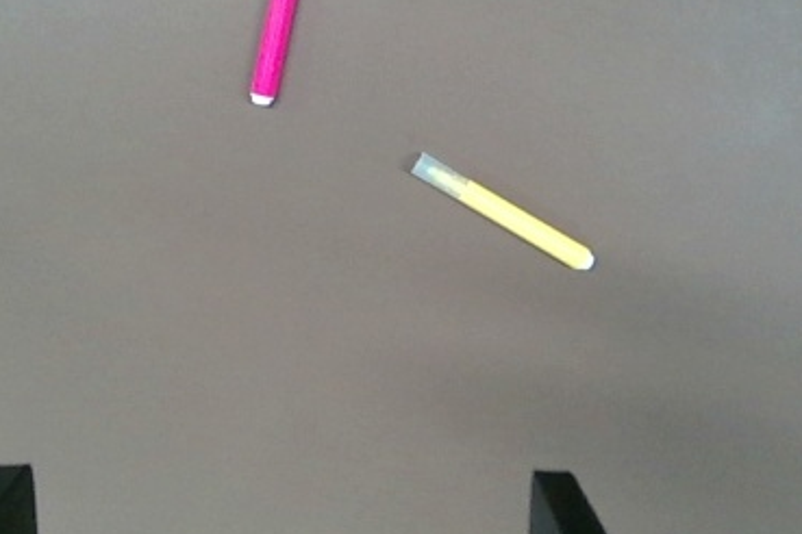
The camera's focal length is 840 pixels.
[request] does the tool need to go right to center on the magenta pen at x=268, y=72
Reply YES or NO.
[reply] NO
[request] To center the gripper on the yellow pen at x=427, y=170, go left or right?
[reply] right
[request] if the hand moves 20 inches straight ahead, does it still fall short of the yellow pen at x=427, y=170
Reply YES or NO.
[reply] NO
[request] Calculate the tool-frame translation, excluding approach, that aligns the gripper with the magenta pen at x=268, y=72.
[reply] 1.4 inches left and 3.5 inches up
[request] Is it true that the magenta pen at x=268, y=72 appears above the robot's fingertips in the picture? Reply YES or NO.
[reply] YES
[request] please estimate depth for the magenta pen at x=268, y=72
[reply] roughly 21.0 inches
